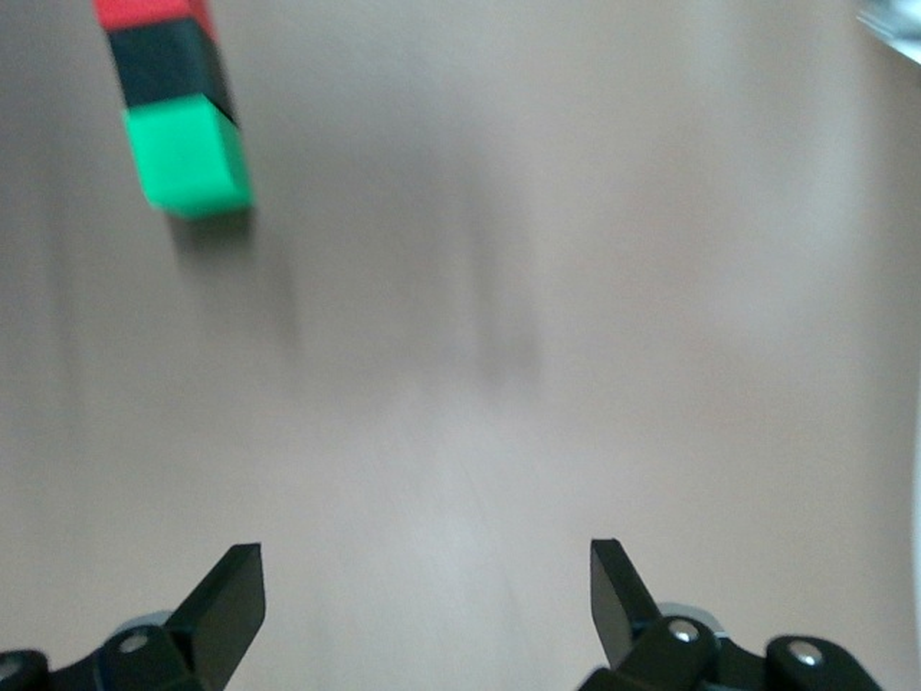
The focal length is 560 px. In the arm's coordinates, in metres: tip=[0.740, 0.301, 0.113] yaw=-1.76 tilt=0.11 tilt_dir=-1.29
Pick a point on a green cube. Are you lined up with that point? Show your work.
Green cube: pixel (184, 159)
Where the gripper would land: (418, 453)
Error right in the image ~ -0.092 m
Error up in the image ~ 0.132 m
Image right, in the arm's axes = (cos(yaw), sin(yaw)) = (cos(-1.76), sin(-1.76)) = (-0.188, -0.982)
Image up, in the arm's axes = (-sin(yaw), cos(yaw)) = (0.982, -0.188)
Move = error right * image right + error up * image up = -0.092 * (-0.188, -0.982) + 0.132 * (0.982, -0.188) = (0.147, 0.066) m
New position = tip + move = (0.740, 0.301) + (0.147, 0.066) = (0.887, 0.367) m
Distance to move = sqrt(0.147**2 + 0.066**2) = 0.161 m
Lined up (within 0.02 m)? 0.161 >= 0.02, so no
